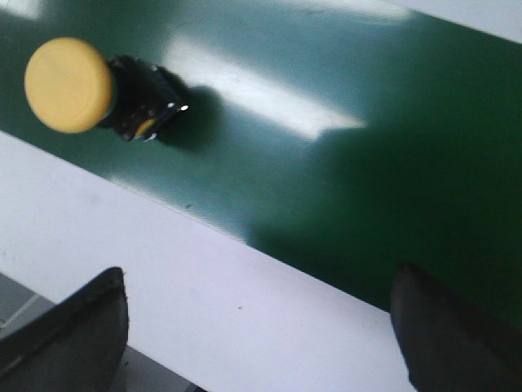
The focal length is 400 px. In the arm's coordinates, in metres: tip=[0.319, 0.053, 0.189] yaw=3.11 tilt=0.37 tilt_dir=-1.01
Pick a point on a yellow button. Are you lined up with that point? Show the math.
Yellow button: at (68, 75)
Where the gripper would land: (308, 233)
Error right in the picture ≈ -0.077 m
Error up in the picture ≈ 0.073 m
Picture right, in the arm's axes = (cos(yaw), sin(yaw)) = (cos(3.11), sin(3.11)) = (-1.000, 0.032)
Picture up, in the arm's axes = (-sin(yaw), cos(yaw)) = (-0.032, -1.000)
Move = error right × picture right + error up × picture up = -0.077 × (-1.000, 0.032) + 0.073 × (-0.032, -1.000) = (0.075, -0.075) m
New position = tip + move = (0.319, 0.053) + (0.075, -0.075) = (0.394, -0.022) m
Distance to move = √(0.075² + (-0.075)²) = 0.106 m
Lined up (within 0.02 m)? 0.106 ≥ 0.02, so no
